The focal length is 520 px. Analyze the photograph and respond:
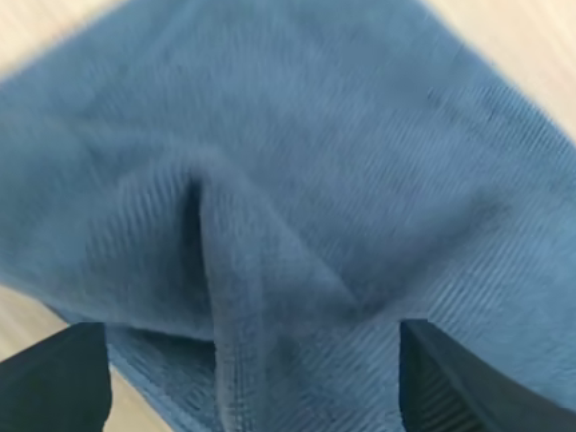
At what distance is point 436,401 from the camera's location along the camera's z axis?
80 mm

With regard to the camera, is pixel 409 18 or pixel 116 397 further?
pixel 409 18

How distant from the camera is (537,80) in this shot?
245 mm

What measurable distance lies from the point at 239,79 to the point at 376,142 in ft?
0.187

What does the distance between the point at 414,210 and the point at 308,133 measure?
0.050 metres

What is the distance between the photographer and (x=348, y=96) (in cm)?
20.4

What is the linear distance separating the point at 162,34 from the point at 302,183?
0.074m

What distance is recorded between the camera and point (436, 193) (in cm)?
18.0

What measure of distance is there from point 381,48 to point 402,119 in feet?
0.107

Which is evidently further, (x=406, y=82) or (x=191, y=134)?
(x=406, y=82)

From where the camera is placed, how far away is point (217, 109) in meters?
0.185

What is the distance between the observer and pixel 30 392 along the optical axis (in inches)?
3.09

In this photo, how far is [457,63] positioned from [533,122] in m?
0.043

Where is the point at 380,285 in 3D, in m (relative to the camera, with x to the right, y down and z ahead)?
(0.028, 0.021, 0.155)

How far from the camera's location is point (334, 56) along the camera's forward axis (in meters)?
0.207

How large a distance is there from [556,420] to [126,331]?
0.334ft

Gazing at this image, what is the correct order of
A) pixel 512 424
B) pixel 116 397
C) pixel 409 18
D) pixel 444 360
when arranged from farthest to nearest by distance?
pixel 409 18
pixel 116 397
pixel 444 360
pixel 512 424

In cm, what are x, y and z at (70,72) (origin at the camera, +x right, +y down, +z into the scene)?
(-7.0, -4.6, 16.9)

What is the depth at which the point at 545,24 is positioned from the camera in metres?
0.255

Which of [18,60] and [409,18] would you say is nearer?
[18,60]

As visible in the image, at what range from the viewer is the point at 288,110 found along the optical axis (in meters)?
0.194

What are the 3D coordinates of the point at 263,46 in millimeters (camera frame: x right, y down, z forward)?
(-9, -65, 197)

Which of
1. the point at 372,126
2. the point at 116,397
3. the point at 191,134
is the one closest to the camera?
the point at 116,397
